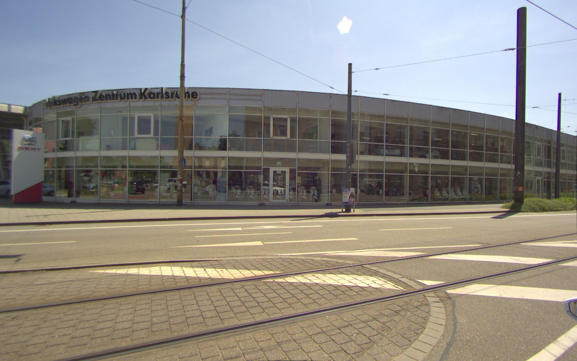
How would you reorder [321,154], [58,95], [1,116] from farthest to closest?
[1,116]
[58,95]
[321,154]

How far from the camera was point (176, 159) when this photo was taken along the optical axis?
17513 millimetres

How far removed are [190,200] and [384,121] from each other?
46.0ft

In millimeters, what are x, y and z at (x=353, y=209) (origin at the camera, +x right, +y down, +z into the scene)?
(3514, 1414, 16498)

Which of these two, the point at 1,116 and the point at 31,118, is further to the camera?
the point at 1,116

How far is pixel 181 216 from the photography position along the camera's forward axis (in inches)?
517

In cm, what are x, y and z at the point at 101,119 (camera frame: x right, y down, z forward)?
(-1262, -403, 1976)

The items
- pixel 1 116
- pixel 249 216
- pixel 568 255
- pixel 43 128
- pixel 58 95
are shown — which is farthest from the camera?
pixel 1 116

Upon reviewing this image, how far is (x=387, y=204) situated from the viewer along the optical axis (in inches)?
758

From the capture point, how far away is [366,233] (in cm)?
891

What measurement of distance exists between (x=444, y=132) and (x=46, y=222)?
28465mm

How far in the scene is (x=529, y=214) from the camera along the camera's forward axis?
14.9 meters

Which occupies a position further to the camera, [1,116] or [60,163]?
[1,116]

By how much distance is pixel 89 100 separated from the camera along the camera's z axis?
19.7 m

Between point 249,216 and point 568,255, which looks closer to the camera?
point 568,255

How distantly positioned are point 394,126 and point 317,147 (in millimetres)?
7890

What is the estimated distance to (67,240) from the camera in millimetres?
7692

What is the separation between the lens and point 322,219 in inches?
498

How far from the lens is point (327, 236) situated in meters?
8.21

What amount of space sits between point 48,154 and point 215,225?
61.0 feet

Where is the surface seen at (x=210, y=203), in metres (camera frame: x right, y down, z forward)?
(-4.97, 1.25, 18.23)

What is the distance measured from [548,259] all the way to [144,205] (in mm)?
17519

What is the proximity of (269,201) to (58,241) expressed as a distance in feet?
40.4
